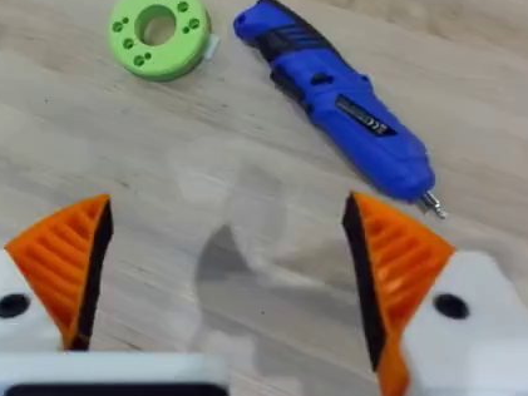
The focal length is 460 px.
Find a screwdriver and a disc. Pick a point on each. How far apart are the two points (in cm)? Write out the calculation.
Screwdriver: pixel (334, 95), depth ~ 34.6 cm
Disc: pixel (158, 29), depth ~ 41.8 cm
Offset across the image ~ 16.0 cm
Depth offset = 41.8 - 34.6 = 7.2 cm
Distance = sqrt(offset across the image**2 + depth offset**2) = sqrt(16.0**2 + 7.2**2) = 17.5 cm
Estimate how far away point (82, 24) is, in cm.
43.2
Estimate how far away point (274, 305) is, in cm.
37.6
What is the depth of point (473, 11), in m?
0.381
